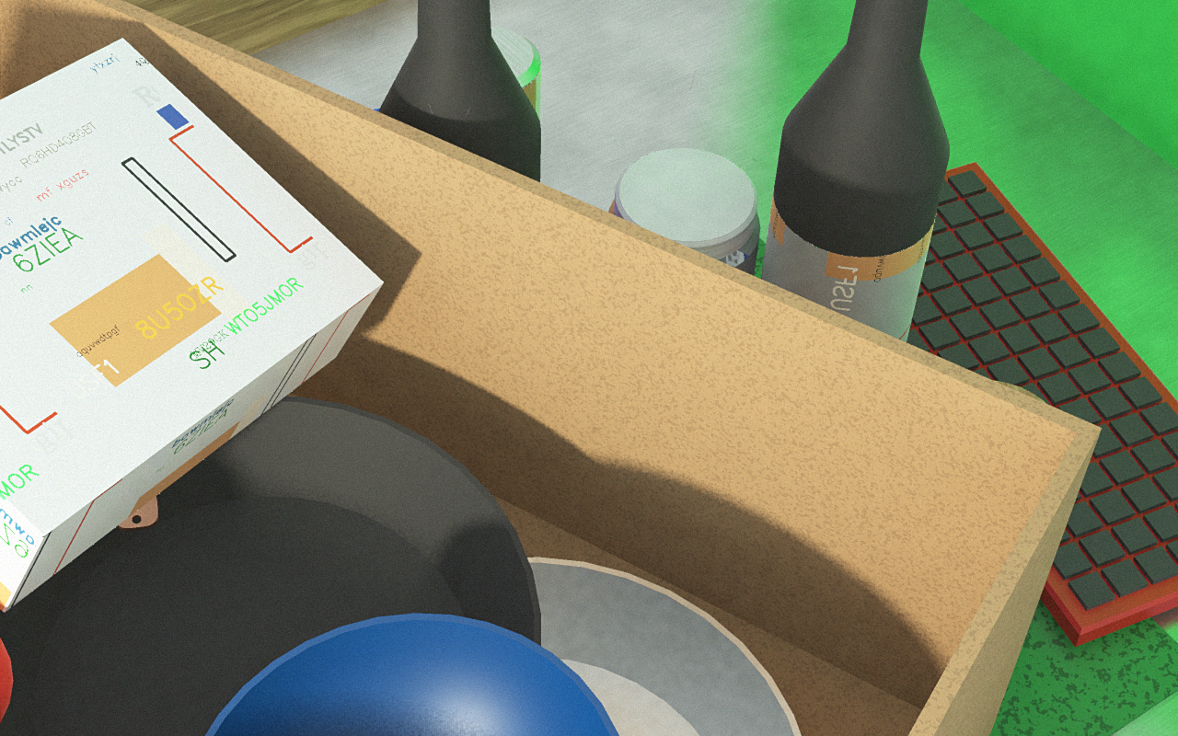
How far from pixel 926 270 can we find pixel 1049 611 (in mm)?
217

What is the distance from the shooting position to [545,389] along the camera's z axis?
0.879 m

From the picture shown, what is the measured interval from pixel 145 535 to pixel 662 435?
23.5 cm

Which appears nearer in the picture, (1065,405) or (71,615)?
(71,615)

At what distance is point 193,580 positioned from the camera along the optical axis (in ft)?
2.786

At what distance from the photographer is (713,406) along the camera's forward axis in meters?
0.822

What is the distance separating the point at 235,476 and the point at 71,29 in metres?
0.221

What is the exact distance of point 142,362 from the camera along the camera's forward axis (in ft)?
2.450

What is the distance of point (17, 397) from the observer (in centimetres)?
71.1

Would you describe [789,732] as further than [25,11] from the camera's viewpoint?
No

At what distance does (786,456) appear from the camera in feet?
2.685

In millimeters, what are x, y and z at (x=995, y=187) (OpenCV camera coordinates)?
(233, -104, 1107)

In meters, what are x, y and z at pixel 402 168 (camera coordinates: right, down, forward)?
(-0.080, -0.086, 0.828)

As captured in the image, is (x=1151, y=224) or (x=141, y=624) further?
(x=1151, y=224)

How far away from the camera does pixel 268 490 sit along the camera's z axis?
2.875 ft

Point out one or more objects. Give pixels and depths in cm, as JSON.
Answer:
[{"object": "box", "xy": [141, 302], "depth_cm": 76.3}]

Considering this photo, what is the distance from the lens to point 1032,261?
1.064 metres

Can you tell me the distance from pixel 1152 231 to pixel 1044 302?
0.111m
